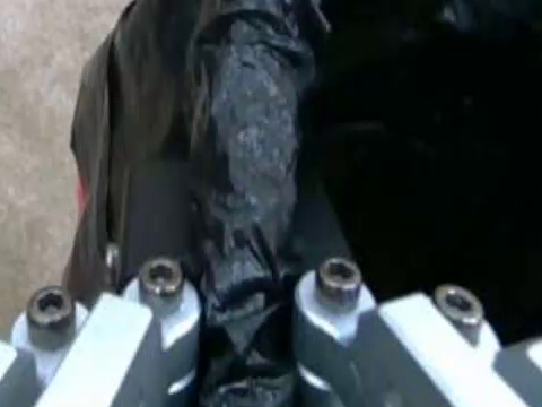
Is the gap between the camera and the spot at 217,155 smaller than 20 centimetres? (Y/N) Y
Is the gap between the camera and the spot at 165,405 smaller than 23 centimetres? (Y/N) Y
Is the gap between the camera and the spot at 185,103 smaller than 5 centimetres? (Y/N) N
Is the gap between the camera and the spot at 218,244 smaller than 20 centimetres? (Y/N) Y
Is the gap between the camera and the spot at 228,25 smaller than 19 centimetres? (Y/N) Y
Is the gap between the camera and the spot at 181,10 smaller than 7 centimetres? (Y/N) N
